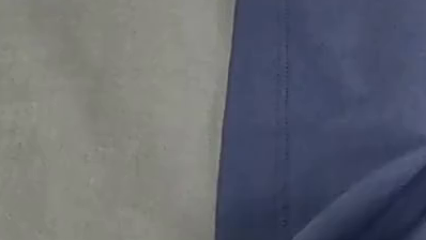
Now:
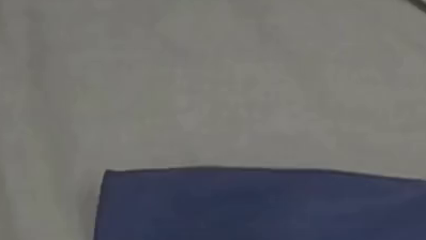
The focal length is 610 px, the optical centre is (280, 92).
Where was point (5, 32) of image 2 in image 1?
out of view
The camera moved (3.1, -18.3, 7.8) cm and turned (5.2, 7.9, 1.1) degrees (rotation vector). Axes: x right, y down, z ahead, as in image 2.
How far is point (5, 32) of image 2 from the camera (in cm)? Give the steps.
Same point in image 1: out of view, so can't triangulate
Depth by eye ≈ 36.2 cm
